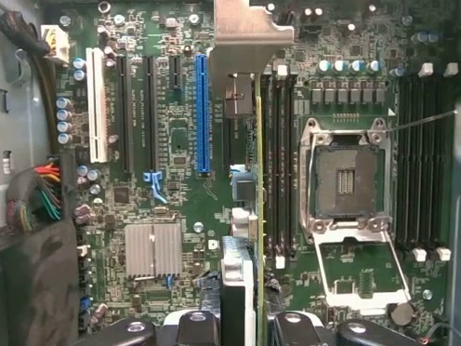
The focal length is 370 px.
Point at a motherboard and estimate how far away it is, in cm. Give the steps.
Position in the image: (164, 161)
Edges: (74, 155), (451, 155)
Span in the image = 451 − 74 = 377 px
Actual span ≈ 30.8 cm
Depth = focal length × actual span ÷ span in the image = 370 × 30.8 ÷ 377 = 30.2 cm
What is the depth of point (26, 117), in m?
0.26
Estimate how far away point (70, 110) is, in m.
0.29
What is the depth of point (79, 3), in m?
0.28
